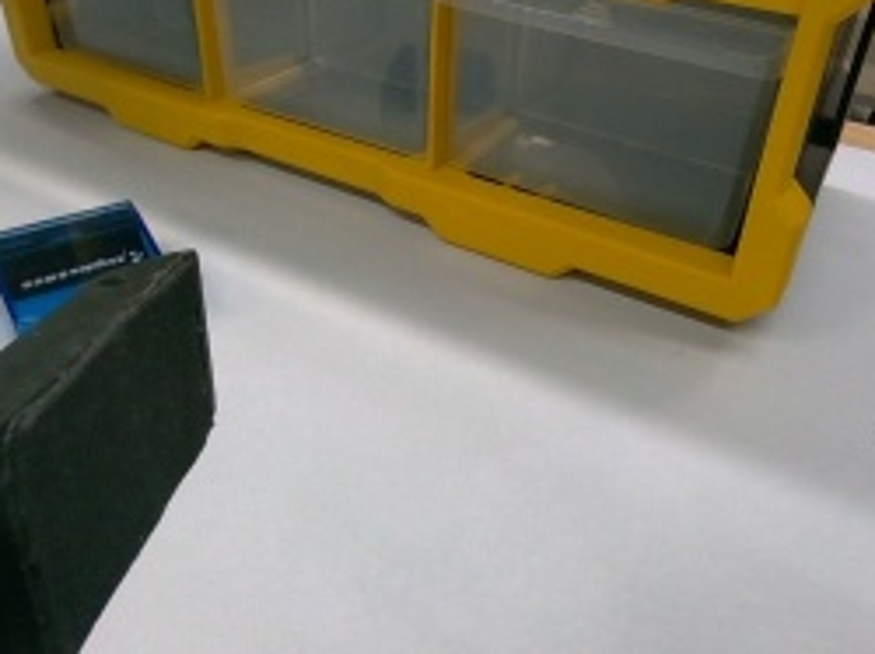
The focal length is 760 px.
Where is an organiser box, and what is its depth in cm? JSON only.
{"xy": [621, 82], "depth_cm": 25.3}
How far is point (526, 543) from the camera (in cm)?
18.4
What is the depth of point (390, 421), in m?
0.218
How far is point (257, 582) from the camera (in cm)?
17.3
